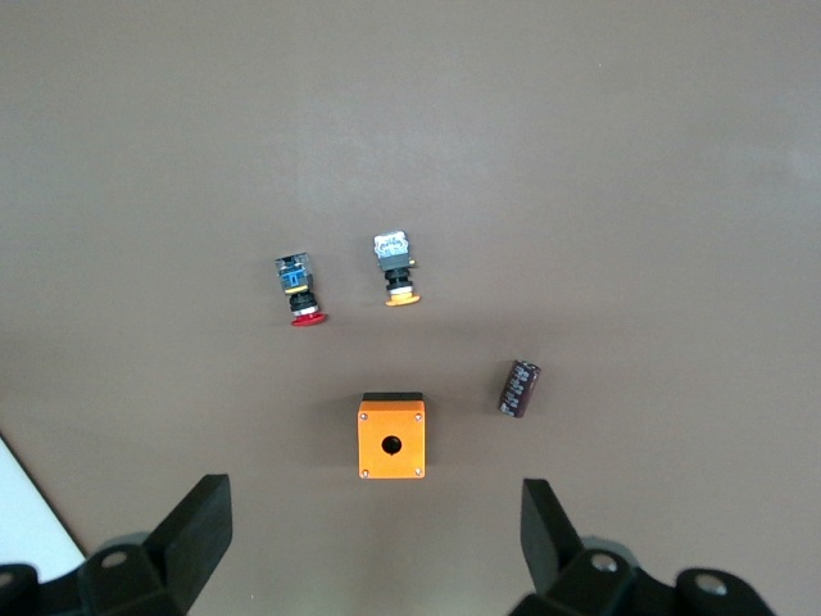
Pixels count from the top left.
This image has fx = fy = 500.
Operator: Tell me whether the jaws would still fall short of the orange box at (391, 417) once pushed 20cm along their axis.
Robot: yep
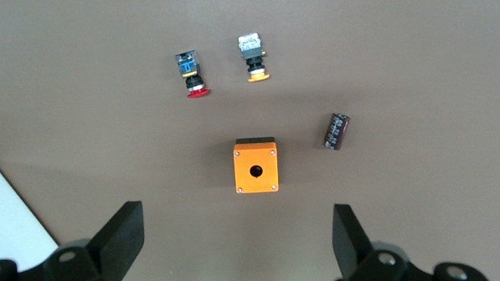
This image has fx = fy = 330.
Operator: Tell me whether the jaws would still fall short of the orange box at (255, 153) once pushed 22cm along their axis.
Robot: yep
